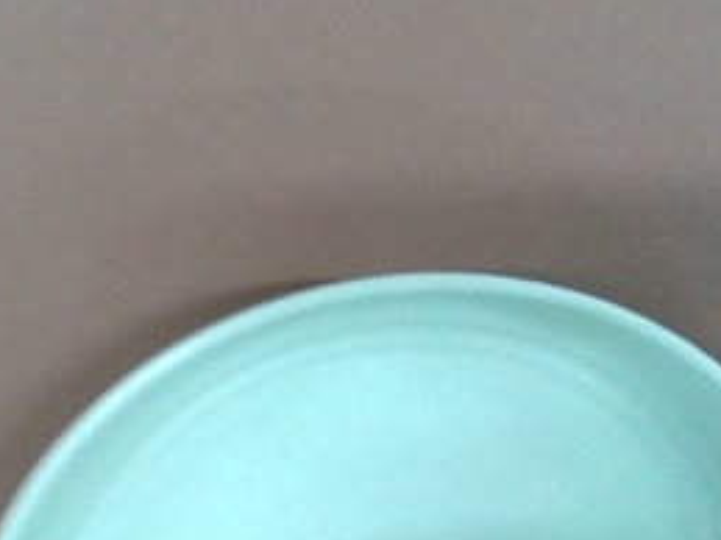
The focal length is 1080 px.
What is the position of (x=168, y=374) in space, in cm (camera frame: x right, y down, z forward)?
(-3.8, 2.1, 21.1)

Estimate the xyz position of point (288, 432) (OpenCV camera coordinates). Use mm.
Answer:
(-16, 36, 235)

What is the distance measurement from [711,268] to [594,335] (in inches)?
1.51

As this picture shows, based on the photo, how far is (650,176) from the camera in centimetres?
24.1

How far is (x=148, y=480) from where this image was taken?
9.07 inches

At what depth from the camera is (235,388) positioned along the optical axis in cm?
22.6

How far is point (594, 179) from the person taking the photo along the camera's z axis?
23.9cm

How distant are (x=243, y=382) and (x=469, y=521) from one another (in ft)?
0.209

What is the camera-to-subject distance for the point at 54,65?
0.722 ft

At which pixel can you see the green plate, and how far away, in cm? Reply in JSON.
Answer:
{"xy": [508, 533], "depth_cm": 24.8}

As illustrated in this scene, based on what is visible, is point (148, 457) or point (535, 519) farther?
point (535, 519)

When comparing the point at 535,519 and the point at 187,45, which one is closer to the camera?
the point at 187,45

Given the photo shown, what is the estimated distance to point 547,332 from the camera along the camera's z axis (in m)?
0.229

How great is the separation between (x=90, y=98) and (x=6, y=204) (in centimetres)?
2.8

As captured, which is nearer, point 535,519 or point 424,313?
point 424,313

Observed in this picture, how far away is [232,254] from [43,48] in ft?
0.185

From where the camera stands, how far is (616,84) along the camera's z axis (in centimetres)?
23.6

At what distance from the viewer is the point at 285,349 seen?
223mm
